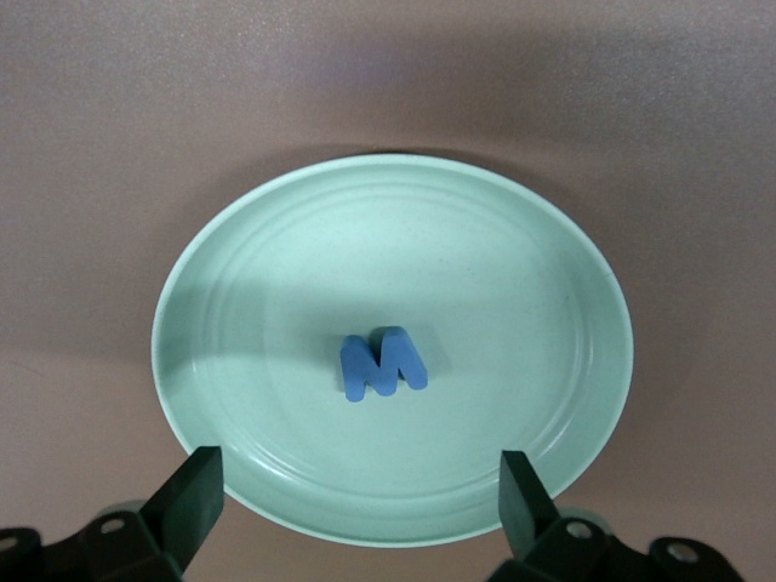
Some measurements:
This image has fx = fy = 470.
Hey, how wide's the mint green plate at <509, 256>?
approximately 19.4 cm
